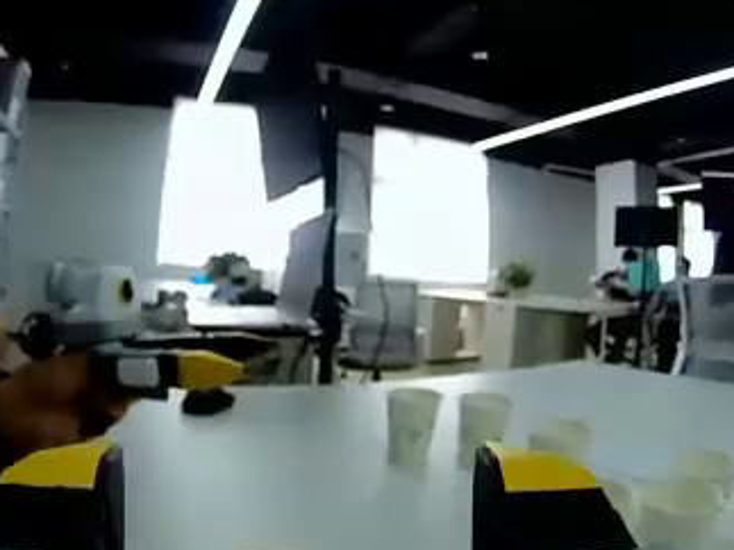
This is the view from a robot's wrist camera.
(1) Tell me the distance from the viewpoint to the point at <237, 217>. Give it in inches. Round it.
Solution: 199 in, roughly.
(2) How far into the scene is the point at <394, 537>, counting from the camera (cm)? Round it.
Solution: That's 38 cm.
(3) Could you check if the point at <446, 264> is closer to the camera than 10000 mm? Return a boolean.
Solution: true
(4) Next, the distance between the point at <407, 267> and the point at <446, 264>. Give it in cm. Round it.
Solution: Estimated: 55 cm.
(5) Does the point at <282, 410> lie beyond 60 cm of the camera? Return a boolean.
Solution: true
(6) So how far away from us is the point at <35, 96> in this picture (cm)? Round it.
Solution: 411 cm from the camera.
